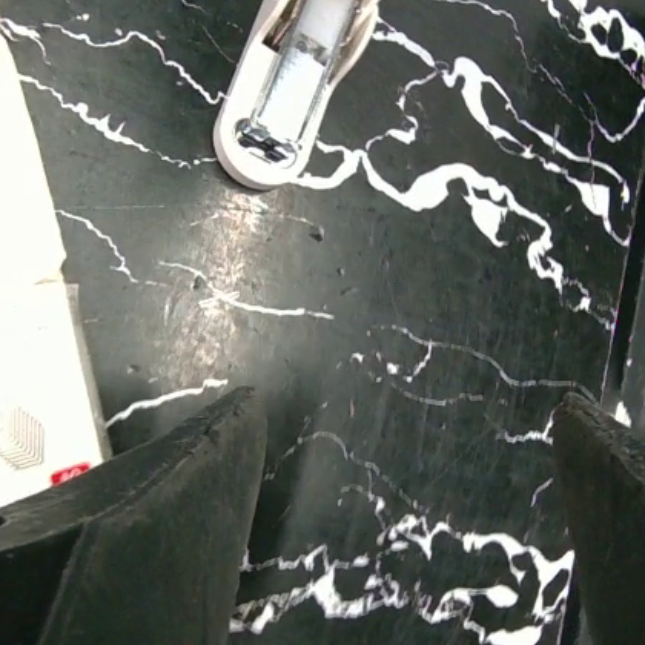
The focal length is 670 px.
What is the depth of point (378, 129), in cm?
22.2
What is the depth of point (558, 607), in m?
0.260
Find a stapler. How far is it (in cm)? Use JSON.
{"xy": [317, 17], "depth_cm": 18.8}
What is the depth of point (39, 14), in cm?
16.6
